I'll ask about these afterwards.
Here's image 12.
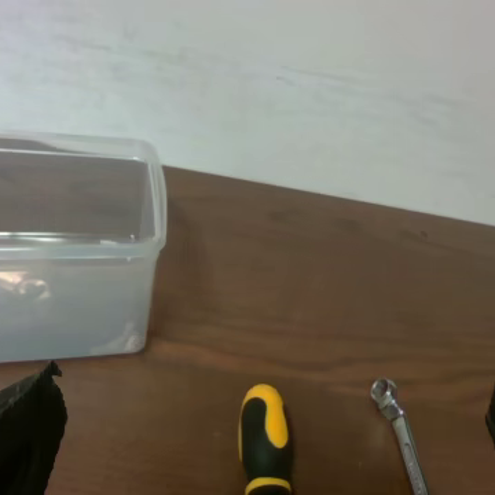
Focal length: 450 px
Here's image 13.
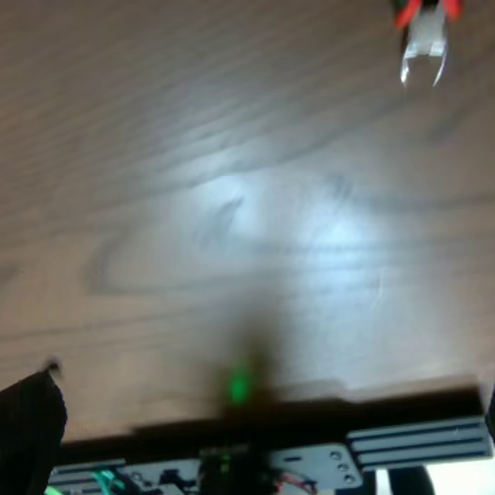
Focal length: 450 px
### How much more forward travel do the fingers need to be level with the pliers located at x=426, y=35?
Around 13 cm to go.

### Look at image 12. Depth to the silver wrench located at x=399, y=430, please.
About 30 cm from the camera.

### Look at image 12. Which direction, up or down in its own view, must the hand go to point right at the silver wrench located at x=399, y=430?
Camera frame says down.

